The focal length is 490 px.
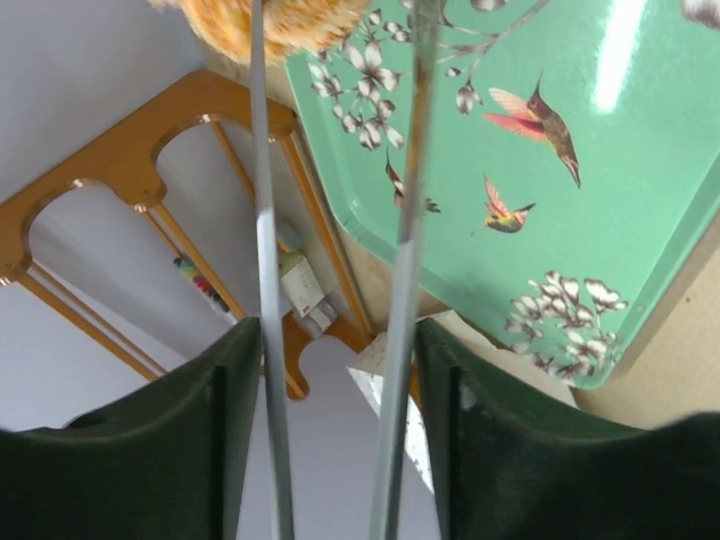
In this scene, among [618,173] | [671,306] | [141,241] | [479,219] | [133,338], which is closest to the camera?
[618,173]

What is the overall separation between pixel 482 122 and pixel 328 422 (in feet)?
2.400

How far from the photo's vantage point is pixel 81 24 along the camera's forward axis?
466 mm

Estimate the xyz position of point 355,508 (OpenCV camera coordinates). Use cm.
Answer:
(-0.8, 40.2, 81.9)

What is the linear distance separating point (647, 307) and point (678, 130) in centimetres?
12.4

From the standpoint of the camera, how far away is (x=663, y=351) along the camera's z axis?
33.0 centimetres

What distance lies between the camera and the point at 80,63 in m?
0.481

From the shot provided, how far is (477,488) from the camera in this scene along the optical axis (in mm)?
87

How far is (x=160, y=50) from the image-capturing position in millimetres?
532

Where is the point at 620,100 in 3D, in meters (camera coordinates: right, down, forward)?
(0.117, -0.077, 0.225)

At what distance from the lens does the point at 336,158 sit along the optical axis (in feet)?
1.552

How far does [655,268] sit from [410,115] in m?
0.181

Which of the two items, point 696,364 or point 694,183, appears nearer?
point 694,183

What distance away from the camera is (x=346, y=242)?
628mm

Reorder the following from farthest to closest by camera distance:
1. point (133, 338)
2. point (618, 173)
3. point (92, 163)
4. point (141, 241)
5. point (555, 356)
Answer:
point (133, 338), point (141, 241), point (92, 163), point (555, 356), point (618, 173)

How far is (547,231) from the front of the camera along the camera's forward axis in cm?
32.4

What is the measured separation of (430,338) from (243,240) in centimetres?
65.5

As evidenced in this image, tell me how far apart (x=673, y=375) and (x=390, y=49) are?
290 mm

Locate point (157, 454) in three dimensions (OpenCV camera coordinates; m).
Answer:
(-0.028, 0.026, 0.067)

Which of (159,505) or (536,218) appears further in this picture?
(536,218)

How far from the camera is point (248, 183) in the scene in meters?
0.694

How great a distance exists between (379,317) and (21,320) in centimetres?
46.8
